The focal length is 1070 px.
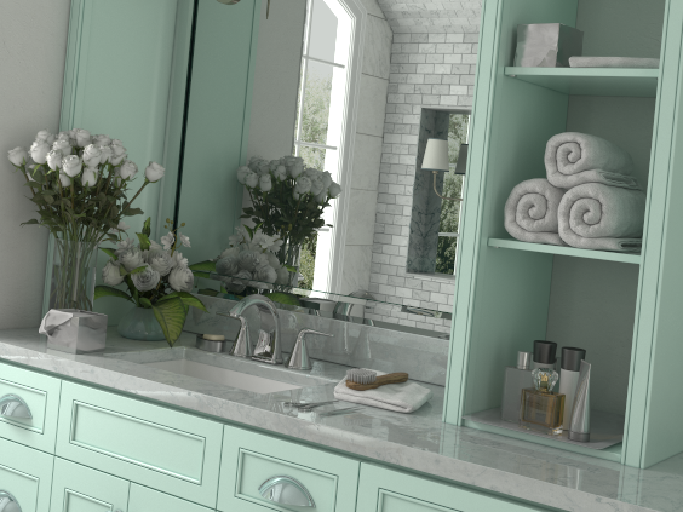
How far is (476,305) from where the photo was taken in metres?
2.58

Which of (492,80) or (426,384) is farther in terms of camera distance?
(426,384)

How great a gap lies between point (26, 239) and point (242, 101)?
83 centimetres

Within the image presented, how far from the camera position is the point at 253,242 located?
3525 mm

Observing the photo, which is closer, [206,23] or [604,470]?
[604,470]

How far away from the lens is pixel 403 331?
10.4 feet

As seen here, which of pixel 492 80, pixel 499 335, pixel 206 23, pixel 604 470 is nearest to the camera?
pixel 604 470

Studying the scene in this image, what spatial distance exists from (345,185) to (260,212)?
0.35m

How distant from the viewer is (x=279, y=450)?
2.54 meters

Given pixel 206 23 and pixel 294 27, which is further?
pixel 206 23

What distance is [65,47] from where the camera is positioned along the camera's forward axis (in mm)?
3420

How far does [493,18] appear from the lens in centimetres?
253

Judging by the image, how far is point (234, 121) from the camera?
358cm

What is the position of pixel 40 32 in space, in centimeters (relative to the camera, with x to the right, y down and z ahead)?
(-94, -70, 333)

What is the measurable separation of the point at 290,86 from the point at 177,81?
19.3 inches

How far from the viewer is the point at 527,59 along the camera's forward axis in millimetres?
2544

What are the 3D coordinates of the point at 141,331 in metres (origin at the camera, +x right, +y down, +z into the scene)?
(-0.63, 0.23, 3.39)

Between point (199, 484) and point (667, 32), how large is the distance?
1.54 metres

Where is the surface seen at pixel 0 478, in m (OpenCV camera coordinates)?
(-0.99, 0.64, 3.14)

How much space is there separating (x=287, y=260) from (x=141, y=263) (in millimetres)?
462

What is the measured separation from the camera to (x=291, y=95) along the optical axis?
3.44m

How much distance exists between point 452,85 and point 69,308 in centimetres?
131

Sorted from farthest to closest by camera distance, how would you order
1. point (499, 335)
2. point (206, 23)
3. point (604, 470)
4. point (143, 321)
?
point (206, 23) > point (143, 321) > point (499, 335) > point (604, 470)
